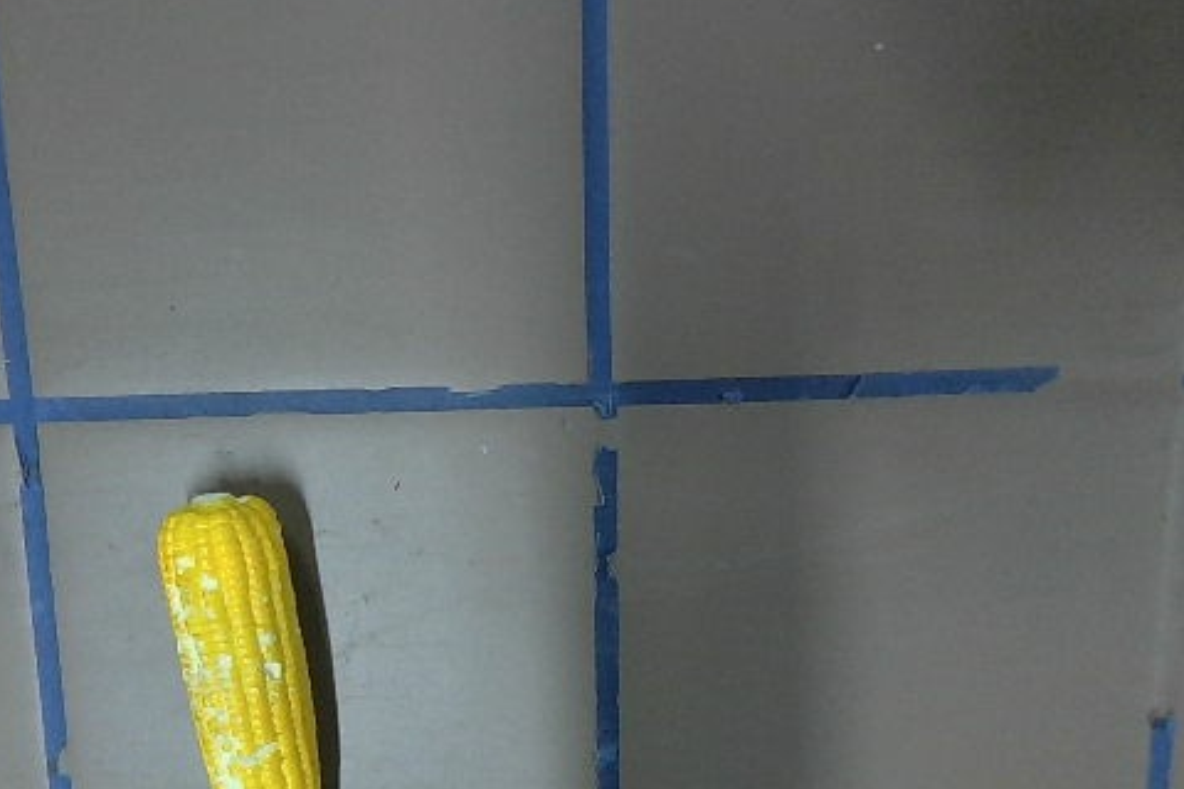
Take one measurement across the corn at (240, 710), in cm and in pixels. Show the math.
Real span ≈ 4.7 cm
Opposite edges: (193, 720), (312, 696)
Span in the image = √((312 - 193)² + (720 - 696)²) = 121 px
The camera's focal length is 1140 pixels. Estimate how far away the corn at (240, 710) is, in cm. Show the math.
Distance = focal length · real span / span in the image = 1140 · 4.7 / 121 = 44.3 cm
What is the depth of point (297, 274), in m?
0.459
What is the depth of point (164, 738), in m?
0.497
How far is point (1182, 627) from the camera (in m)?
0.482
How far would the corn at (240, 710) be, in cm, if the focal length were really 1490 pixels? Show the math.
Distance = focal length · real span / span in the image = 1490 · 4.7 / 121 = 57.9 cm
